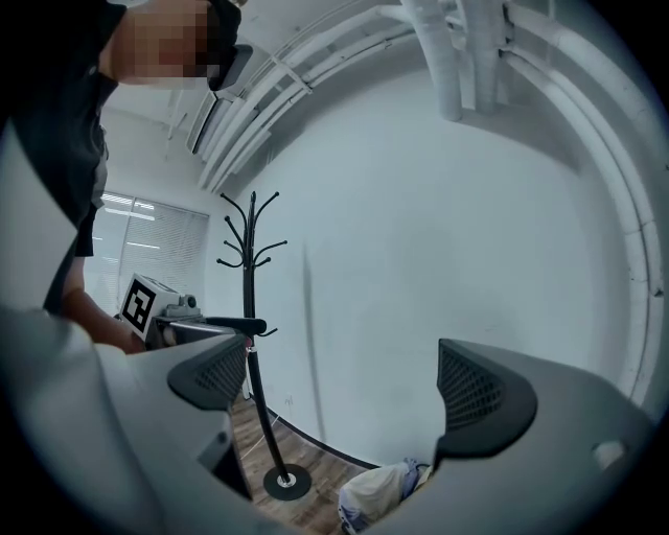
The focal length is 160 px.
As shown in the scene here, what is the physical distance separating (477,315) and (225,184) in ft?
10.83

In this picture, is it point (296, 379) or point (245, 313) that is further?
point (296, 379)

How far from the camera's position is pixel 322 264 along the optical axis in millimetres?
924

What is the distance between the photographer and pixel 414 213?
643mm

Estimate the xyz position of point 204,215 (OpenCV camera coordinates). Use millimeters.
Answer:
(-1956, -718, 1882)

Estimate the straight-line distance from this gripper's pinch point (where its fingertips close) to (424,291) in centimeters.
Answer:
61.1

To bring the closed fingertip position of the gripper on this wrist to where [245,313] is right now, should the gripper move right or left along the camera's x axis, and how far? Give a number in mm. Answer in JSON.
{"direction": "left", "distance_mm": 406}

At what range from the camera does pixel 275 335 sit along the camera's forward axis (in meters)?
1.15

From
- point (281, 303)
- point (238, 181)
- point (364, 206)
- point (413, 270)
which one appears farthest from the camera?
point (238, 181)

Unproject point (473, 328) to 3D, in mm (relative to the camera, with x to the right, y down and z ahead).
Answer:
(517, 244, 462)

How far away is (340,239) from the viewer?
86.8 cm

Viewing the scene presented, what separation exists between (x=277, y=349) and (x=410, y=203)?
1.33m

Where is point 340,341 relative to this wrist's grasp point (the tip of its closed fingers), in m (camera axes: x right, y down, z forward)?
(0.027, 0.363, 0.695)

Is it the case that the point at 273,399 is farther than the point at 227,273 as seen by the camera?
No

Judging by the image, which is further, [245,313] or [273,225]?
[273,225]

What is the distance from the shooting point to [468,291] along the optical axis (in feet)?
1.61

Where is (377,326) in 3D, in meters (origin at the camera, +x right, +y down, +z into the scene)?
(0.192, 0.290, 0.691)

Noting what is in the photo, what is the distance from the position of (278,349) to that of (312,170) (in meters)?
1.41

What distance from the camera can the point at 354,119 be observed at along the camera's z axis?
2.942ft

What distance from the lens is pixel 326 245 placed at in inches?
36.27

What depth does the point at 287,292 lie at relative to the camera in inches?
43.08

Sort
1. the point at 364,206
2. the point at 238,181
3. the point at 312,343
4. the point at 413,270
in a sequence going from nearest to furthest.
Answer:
1. the point at 413,270
2. the point at 364,206
3. the point at 312,343
4. the point at 238,181

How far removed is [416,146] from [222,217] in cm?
262.9

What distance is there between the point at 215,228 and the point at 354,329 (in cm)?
242.9

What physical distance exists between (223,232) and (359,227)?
226.2 centimetres

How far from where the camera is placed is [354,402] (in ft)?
2.29

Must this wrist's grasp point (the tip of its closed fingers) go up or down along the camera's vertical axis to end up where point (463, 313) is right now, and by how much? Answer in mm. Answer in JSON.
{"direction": "down", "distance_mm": 137}
